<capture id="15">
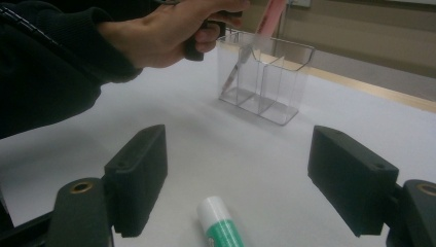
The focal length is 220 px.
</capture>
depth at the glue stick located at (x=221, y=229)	0.175 meters
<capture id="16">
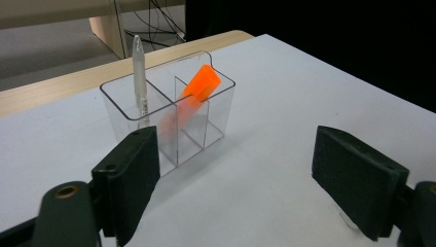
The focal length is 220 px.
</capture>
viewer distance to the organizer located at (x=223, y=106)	0.260 meters
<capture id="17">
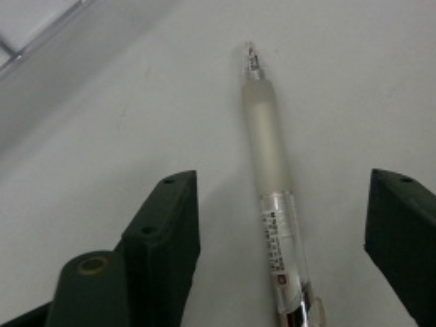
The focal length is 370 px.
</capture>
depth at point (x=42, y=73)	0.138 meters
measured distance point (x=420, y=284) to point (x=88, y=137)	0.112 meters
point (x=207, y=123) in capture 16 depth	0.254 meters
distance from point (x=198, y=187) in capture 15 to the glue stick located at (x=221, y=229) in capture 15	0.068 meters
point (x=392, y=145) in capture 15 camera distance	0.295 meters
